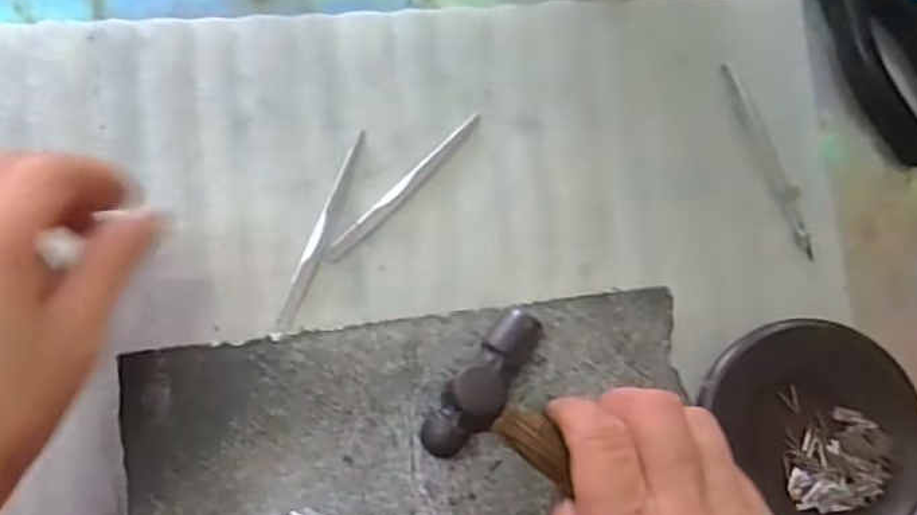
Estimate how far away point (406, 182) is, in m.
0.364
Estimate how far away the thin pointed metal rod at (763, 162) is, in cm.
38.5
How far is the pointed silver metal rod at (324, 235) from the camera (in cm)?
36.1
